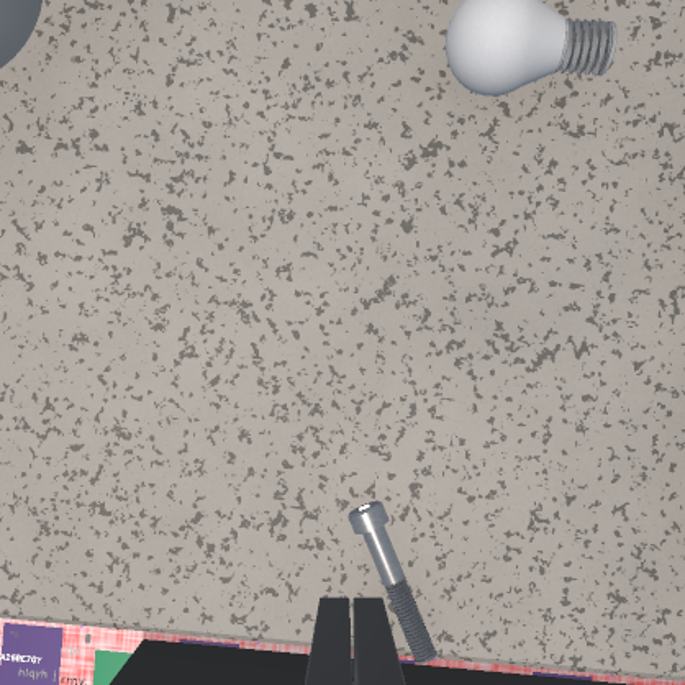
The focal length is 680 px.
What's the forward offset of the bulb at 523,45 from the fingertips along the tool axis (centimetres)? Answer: The bulb at 523,45 is 1.3 centimetres ahead.
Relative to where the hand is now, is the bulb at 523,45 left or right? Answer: For the bulb at 523,45, it's right.
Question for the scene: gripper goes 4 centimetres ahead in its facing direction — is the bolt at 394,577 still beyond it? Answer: no
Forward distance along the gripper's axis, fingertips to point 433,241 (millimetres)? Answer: Around 32 millimetres to go.
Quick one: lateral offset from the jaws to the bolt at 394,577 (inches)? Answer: Approximately 0.4 inches right.
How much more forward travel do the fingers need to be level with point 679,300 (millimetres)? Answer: Approx. 31 millimetres.
